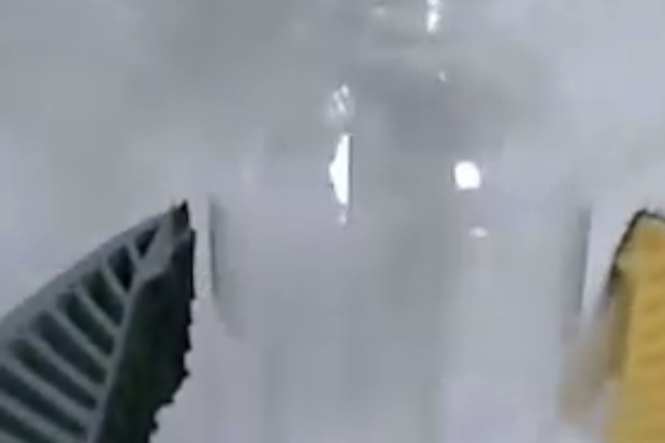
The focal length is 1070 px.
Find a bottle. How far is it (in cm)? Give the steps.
Location: (399, 282)
Opposite edges: (215, 258), (570, 258)
Size in the image = 570 - 215 = 355 px
Physical size ≈ 4.6 cm
Depth = focal length * physical size / size in the image = 1070 * 4.6 / 355 = 13.9 cm
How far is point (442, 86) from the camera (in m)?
0.141
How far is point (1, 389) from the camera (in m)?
0.099
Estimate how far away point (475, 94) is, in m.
0.142
